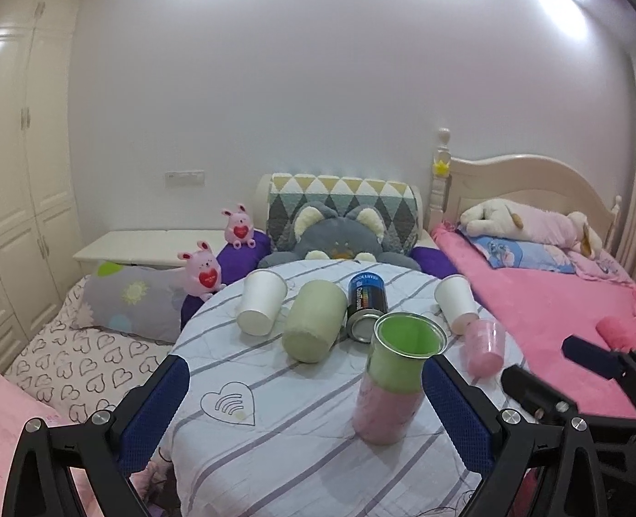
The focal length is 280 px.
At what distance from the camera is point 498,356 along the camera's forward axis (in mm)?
301

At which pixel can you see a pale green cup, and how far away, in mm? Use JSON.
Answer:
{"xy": [316, 320], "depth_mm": 345}

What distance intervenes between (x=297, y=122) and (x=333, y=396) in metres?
1.20

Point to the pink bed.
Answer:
(552,322)

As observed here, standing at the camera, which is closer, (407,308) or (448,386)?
(448,386)

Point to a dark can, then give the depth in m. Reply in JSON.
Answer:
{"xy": [365, 306], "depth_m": 0.383}

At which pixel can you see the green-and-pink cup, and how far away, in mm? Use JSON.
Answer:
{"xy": [395, 378], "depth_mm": 209}

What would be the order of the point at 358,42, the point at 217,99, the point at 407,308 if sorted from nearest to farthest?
1. the point at 407,308
2. the point at 358,42
3. the point at 217,99

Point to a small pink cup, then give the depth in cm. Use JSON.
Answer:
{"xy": [486, 348], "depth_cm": 31.1}

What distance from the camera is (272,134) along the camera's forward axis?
122.6 centimetres

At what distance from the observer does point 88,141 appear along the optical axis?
1.20 meters

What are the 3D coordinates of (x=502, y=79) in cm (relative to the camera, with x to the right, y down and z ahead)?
(96.6, -93.9, 100.2)

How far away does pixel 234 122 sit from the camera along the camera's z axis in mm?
1200

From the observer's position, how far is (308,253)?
1043 millimetres

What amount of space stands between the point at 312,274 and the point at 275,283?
0.498 ft

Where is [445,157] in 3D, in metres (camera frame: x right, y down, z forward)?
(0.601, -0.477, 1.173)

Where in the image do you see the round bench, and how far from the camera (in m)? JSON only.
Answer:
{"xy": [263, 454], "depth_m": 0.225}

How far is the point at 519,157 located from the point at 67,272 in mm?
2789

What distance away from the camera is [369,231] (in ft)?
3.55

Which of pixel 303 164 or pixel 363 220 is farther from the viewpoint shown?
pixel 303 164

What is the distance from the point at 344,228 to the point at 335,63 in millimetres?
774

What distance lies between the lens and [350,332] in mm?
390

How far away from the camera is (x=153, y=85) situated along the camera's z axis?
1.09 m
